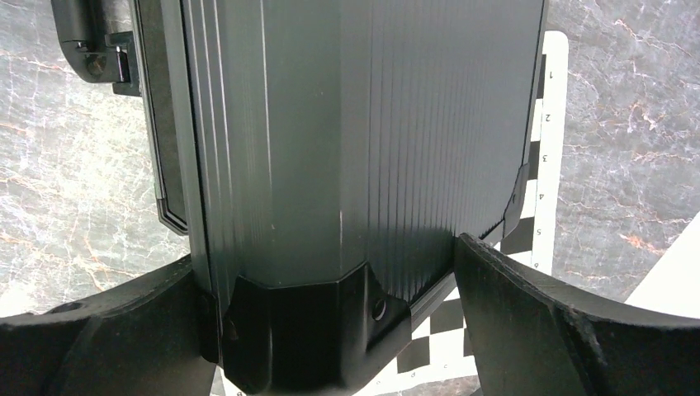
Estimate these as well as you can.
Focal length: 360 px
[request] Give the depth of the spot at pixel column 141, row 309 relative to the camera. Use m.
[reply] 0.077 metres.
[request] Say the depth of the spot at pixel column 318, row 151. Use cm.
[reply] 8.0 centimetres.
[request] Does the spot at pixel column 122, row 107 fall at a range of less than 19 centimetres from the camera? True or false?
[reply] False.
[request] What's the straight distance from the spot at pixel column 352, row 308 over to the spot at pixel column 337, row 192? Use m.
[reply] 0.031 metres.
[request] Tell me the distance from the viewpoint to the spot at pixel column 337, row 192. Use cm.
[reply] 8.3 centimetres.
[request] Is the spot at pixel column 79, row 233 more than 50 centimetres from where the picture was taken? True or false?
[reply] False.
